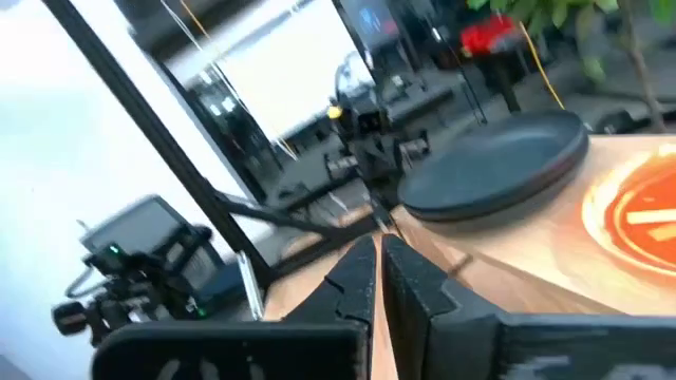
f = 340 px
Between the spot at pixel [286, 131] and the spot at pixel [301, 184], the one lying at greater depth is the spot at pixel [286, 131].
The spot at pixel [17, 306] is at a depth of 2.77 metres.
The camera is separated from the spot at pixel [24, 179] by 2.56 metres.
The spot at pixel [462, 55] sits 3.11 metres from the camera.
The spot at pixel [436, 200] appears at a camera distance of 0.38 metres.
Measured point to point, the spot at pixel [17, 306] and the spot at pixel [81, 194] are 1.09 metres apart.
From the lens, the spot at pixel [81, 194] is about 2.68 metres away.
